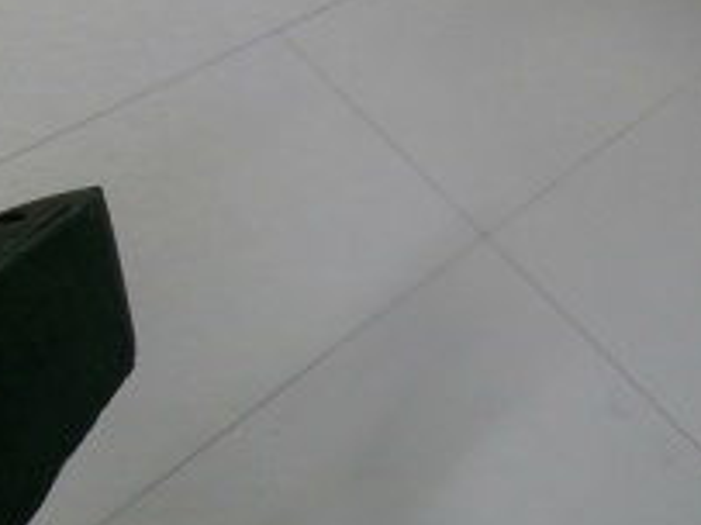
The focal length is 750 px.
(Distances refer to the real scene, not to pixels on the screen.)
<question>What distance separates point (533,388) from point (226,298)? Roughly is fine. Don't use digits.</question>
<answer>Seventy-nine millimetres.</answer>
<question>Need to know if point (695,81) is further from the camera than point (226,316). (Y/N)</question>
<answer>Y.</answer>
<question>How far back from the lens is point (533,388)? Roughly is fine. Don't use digits.</question>
<answer>One hundred eighty-four millimetres.</answer>
<question>I want to know how far point (226,298) is from the camera. Roughly is fine. Don't use digits.</question>
<answer>One hundred eighty-eight millimetres.</answer>
<question>Say the depth of point (588,98). Roughly is fine. Don't use digits.</question>
<answer>Two hundred thirty-six millimetres.</answer>
<question>Could you estimate how far point (360,426) is from the camera? Roughly is fine. Don't use digits.</question>
<answer>One hundred seventy-five millimetres.</answer>
<question>How far off is point (202,81) from whoever took this picture? Roughly is fine. Don't use digits.</question>
<answer>Two hundred twenty-three millimetres.</answer>
